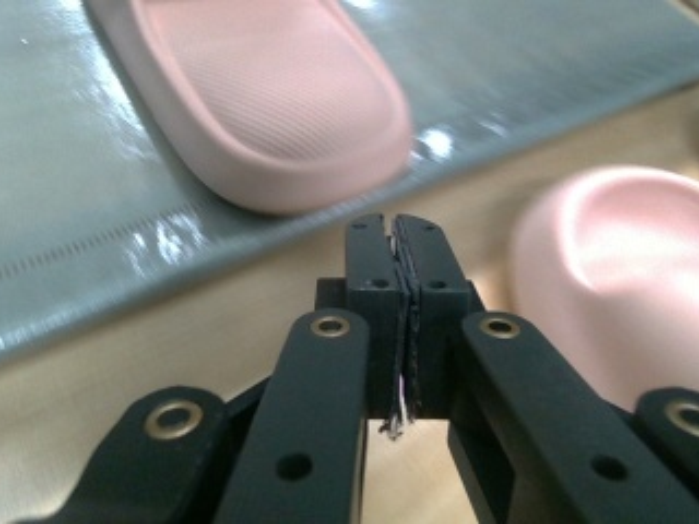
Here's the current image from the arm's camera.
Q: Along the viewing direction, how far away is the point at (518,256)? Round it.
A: About 6 in.
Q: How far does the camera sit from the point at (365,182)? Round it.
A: About 7 in.
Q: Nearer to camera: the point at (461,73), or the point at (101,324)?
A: The point at (101,324).
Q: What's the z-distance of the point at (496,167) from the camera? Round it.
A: About 8 in.
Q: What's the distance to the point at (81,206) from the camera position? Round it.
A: About 7 in.
